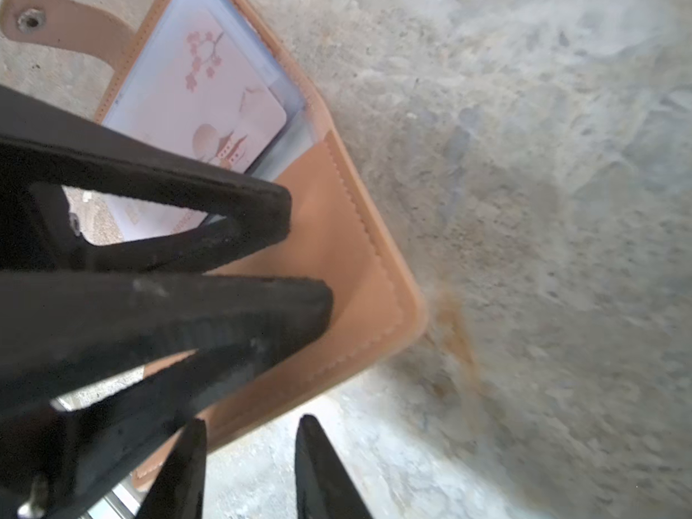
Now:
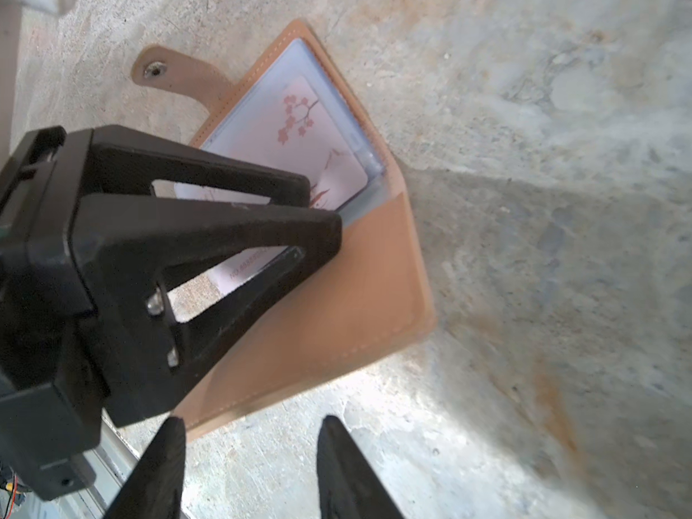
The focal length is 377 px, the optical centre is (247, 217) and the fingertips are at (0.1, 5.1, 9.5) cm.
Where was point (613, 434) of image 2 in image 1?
[508, 346]
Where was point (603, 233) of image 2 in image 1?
[509, 133]
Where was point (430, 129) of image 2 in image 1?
[337, 28]
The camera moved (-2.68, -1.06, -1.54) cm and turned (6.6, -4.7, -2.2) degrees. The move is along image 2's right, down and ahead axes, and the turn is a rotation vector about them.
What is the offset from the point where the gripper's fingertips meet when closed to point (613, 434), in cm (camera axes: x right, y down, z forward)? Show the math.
Match in image 1: (508, 346)
Lens distortion: small
Without the rotation = (508, 346) rotated by (-6.6, 4.7, 2.2) degrees = (565, 419)
Shift in x = 565 - 613 = -48 px
Pixels from centre = 565 - 247 = 318 px
Depth = (focal length × move right - pixels from centre × move ahead) / shift = (377 × (-2.68) - 318 × (-1.54)) / (-48) = (-1010.36 - (-489.72)) / (-48) = -520.64 / (-48) = 10.8 cm
Right of the camera ≈ 10.6 cm
Down from the camera ≈ 5.8 cm
From the fingertips = (right, down, depth) - fingertips = (10.6, 5.8, 10.8) - (0.1, 5.1, 9.5) = (10.5, 0.7, 1.3) cm
Between the fingers? no
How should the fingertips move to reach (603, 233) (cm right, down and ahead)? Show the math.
Match in image 1: (509, 133)
Lens distortion: small
Without the rotation = (509, 133) rotated by (-6.6, 4.7, 2.2) degrees = (555, 185)
Shift in x = 555 - 603 = -48 px
Pixels from centre = 555 - 247 = 308 px
Depth = (focal length × move right - pixels from centre × move ahead) / shift = (377 × (-2.68) - 308 × (-1.54)) / (-48) = (-1010.36 - (-474.32)) / (-48) = -536.04 / (-48) = 11.2 cm
Right of the camera = (x - centre x) × depth / focal length = (603 - 247) × 11.2 / 377 = 10.6 cm
Down from the camera = (y - centre y) × depth / focal length = (233 - 217) × 11.2 / 377 = 0.5 cm
From the fingertips = (right, down, depth) - fingertips = (10.6, 0.5, 11.2) - (0.1, 5.1, 9.5) = (10.5, -4.6, 1.7) cm
Between the fingers? no
